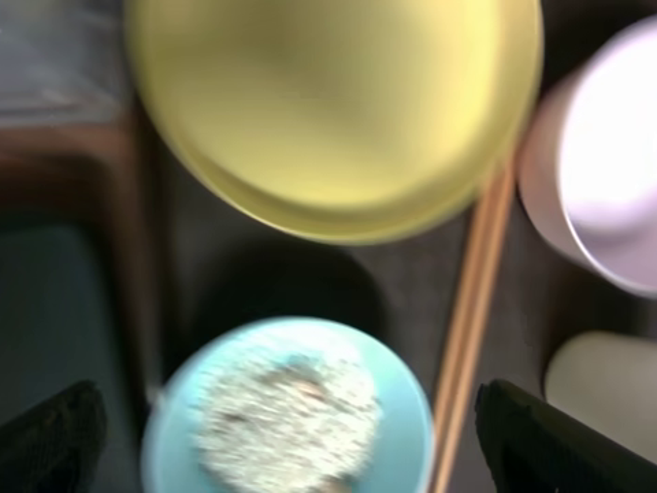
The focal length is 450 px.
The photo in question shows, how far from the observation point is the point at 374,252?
23.5 cm

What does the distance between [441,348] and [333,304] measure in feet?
0.216

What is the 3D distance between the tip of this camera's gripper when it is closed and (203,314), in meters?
0.134

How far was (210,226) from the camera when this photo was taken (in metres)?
0.215

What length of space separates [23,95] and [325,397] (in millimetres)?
204

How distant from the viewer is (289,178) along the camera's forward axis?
22.1cm

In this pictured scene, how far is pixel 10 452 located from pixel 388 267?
0.192m

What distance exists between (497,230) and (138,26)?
7.93 inches

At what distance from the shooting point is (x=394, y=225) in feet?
0.743

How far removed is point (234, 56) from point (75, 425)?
17.9 centimetres

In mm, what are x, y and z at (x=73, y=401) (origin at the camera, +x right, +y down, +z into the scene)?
(-49, 30, 81)

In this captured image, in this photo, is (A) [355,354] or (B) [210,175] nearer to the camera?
(B) [210,175]

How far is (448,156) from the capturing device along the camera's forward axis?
23.6 centimetres

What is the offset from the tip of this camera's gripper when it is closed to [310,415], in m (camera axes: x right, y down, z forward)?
(-0.001, 0.053, 0.134)

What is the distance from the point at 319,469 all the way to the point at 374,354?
0.068 m

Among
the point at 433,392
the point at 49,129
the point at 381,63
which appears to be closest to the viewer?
the point at 49,129

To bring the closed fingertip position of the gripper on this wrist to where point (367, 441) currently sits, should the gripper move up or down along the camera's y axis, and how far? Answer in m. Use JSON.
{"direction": "down", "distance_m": 0.068}

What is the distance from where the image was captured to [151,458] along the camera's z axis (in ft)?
0.648

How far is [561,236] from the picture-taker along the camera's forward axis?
0.219 meters

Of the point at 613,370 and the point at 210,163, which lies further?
the point at 613,370

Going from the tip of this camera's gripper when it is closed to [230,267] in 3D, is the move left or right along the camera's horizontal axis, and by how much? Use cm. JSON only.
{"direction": "left", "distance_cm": 4.0}

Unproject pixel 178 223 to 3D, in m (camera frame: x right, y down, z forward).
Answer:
(-0.073, -0.011, 0.212)

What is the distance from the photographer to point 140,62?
0.183m

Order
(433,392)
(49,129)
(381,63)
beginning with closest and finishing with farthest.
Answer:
(49,129) < (381,63) < (433,392)

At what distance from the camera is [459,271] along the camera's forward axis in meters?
0.246

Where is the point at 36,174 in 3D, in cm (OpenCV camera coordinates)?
(-13.8, -3.4, 19.8)

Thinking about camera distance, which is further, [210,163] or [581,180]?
[581,180]
